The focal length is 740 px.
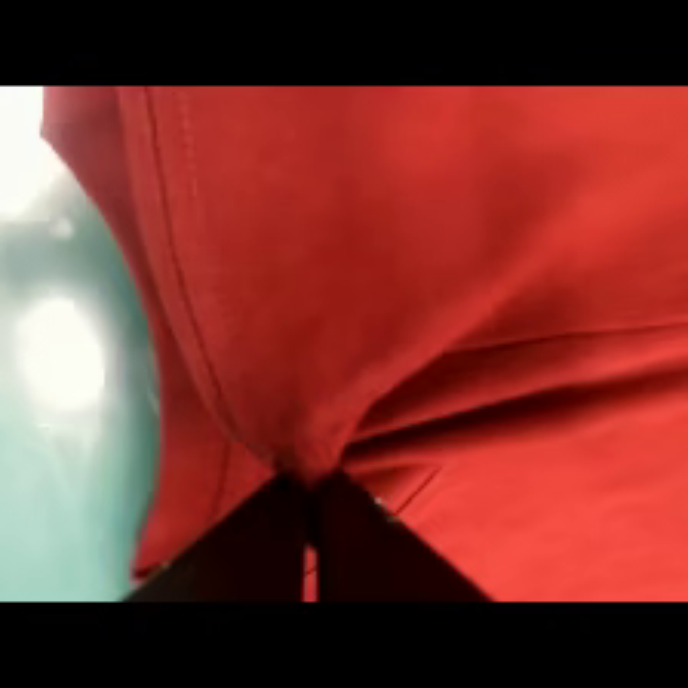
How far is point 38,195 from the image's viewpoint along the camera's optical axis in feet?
0.59

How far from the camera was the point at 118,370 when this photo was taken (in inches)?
7.99

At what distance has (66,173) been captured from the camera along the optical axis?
0.18 metres

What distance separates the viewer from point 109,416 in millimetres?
208

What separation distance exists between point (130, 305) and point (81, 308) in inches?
0.49

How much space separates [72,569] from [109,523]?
0.02m

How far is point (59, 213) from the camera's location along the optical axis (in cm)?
18.3

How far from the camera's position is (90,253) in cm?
18.8

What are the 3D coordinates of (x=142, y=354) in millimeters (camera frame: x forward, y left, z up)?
(203, 49, 0)

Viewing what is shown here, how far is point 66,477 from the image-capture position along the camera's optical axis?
0.21 m

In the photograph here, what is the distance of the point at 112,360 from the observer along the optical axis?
0.20 m

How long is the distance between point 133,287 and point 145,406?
36 millimetres

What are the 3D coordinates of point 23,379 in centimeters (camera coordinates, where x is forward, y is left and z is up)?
(19.8, 8.0, -0.6)

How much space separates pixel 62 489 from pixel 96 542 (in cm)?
2.1

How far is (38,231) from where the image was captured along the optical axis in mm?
184

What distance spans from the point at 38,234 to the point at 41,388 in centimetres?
4.3

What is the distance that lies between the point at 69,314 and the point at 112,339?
13mm

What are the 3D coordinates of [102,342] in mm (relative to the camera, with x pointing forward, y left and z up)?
(199, 59, 4)
